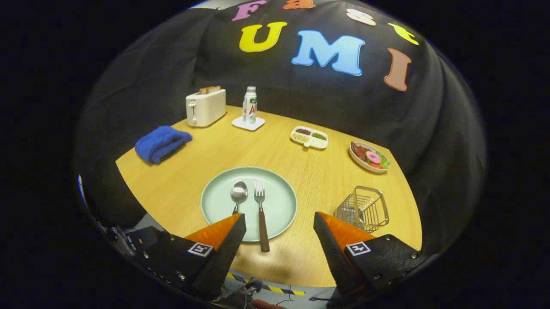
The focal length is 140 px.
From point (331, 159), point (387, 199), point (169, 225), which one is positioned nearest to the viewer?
point (169, 225)

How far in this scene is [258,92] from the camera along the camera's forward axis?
76.9 cm

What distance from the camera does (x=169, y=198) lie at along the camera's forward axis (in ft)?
0.837

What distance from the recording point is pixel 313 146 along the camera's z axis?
1.740 ft

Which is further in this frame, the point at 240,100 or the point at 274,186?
the point at 240,100

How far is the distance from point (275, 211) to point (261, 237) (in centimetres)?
8.7

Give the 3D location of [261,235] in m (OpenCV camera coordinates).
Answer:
(-0.029, 0.146, 0.205)

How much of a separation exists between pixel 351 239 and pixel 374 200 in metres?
0.346

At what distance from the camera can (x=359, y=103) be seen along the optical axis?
0.604 metres

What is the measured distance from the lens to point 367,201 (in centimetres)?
32.6

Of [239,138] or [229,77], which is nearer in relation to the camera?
[239,138]

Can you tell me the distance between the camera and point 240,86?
0.785 m

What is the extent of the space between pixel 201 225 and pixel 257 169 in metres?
0.209

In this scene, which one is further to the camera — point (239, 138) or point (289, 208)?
point (239, 138)

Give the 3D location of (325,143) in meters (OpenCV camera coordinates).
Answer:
(0.189, -0.080, 0.554)

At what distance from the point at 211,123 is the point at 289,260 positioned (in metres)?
0.668

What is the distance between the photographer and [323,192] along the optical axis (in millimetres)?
347

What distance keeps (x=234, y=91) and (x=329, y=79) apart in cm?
61.3

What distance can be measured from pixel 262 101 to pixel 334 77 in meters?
0.461

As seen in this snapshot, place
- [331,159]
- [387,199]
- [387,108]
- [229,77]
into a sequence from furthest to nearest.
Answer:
[229,77], [387,108], [331,159], [387,199]

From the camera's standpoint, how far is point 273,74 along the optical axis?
2.211ft

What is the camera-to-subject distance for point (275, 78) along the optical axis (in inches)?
26.97

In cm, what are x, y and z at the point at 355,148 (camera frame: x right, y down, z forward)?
(31.1, -5.5, 51.2)
